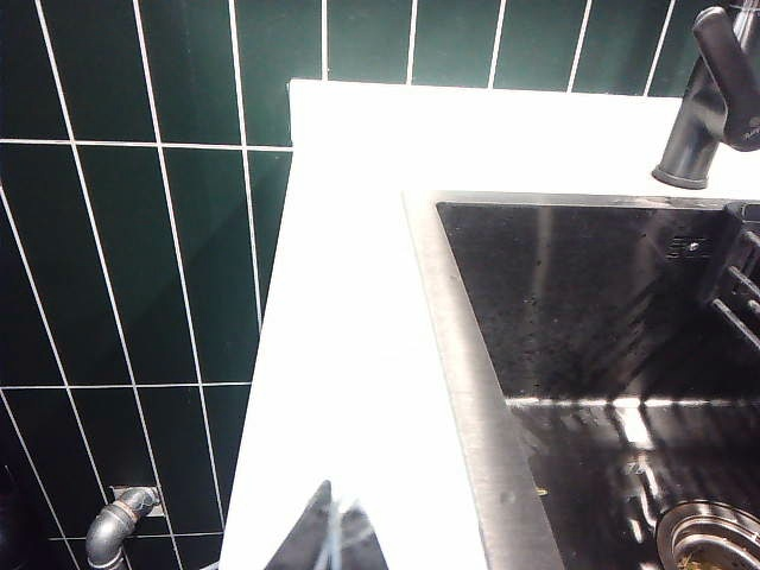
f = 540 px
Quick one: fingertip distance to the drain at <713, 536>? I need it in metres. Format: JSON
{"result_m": 0.450}
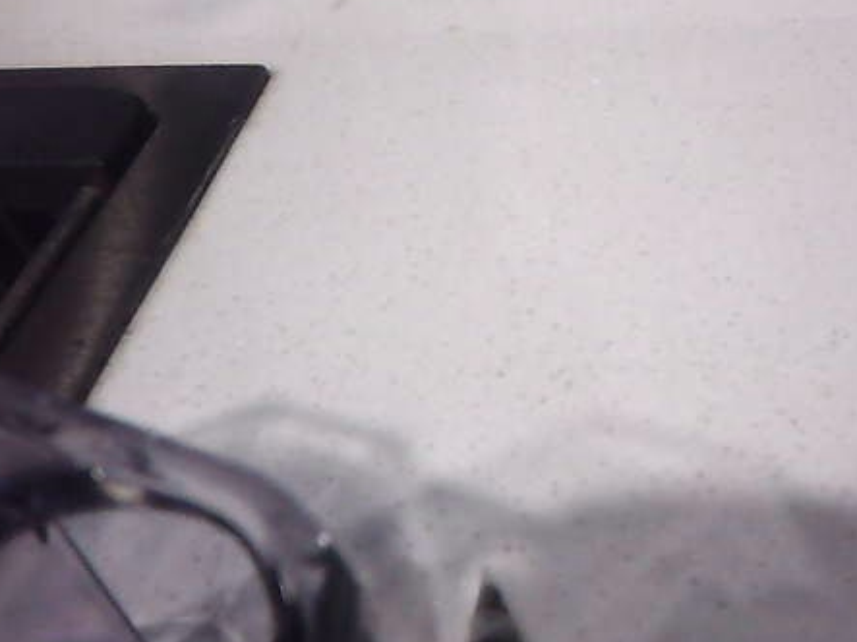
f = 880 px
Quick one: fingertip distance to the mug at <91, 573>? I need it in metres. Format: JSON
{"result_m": 0.094}
